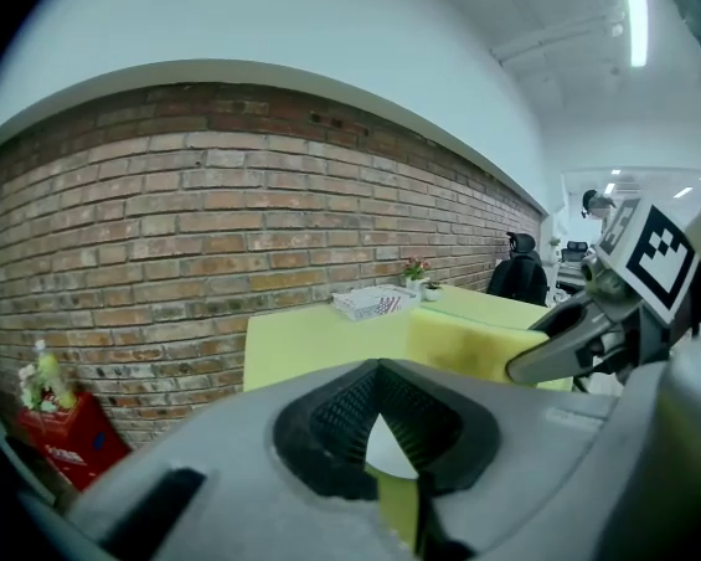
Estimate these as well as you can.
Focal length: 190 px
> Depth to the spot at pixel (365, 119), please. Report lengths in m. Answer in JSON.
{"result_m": 0.559}
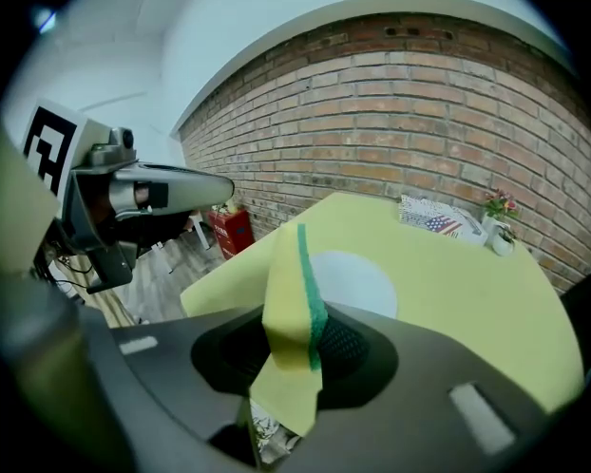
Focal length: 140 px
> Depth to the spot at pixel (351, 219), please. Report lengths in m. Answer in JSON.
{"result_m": 0.361}
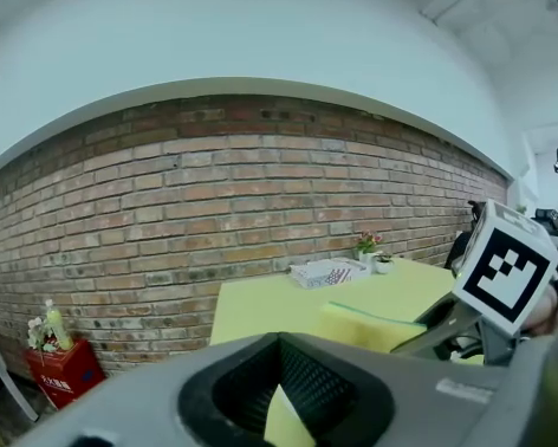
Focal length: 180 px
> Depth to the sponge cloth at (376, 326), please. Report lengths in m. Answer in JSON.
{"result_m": 0.181}
